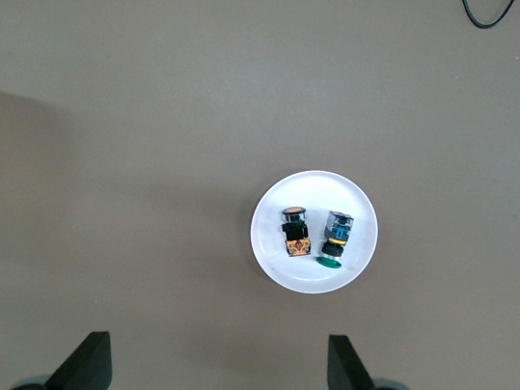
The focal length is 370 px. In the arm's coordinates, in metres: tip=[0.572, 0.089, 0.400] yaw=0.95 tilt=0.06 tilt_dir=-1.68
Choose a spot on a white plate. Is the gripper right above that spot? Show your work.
White plate: at (316, 191)
Where the gripper would land: (251, 208)
Gap right in the image ≈ 0.096 m
Gap up in the image ≈ 0.026 m
Image right, in the arm's axes = (cos(yaw), sin(yaw)) = (cos(0.95), sin(0.95)) = (0.582, 0.813)
Image up, in the arm's axes = (-sin(yaw), cos(yaw)) = (-0.813, 0.582)
Move = gap right × image right + gap up × image up = 0.096 × (0.582, 0.813) + 0.026 × (-0.813, 0.582) = (0.035, 0.093) m
Target = tip + move = (0.572, 0.089) + (0.035, 0.093) = (0.607, 0.182) m
Length of the move = √(0.035² + 0.093²) = 0.099 m
Lined up (within 0.02 m)? 0.099 ≥ 0.02, so no
